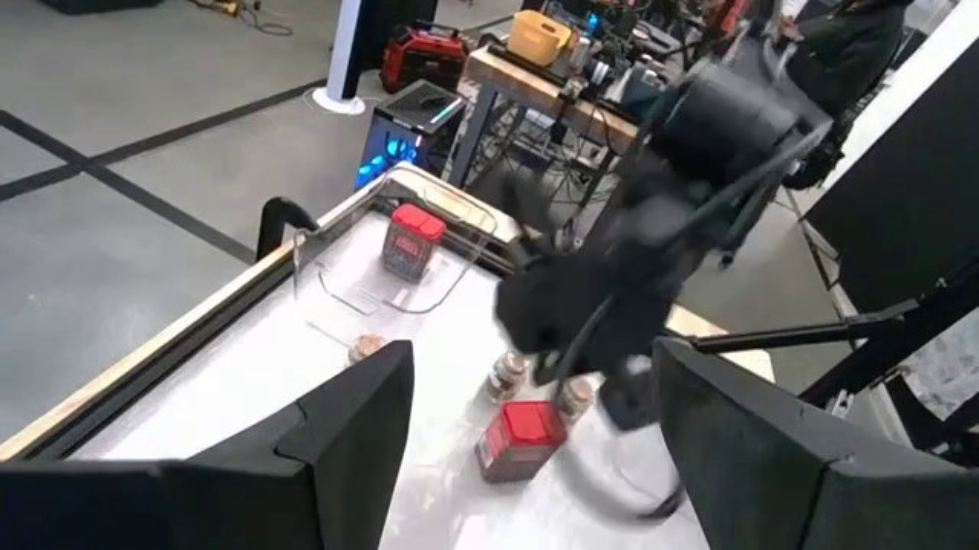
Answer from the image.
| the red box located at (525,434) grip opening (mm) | 65 |
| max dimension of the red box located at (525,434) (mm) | 102 |
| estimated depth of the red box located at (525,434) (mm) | 467 |
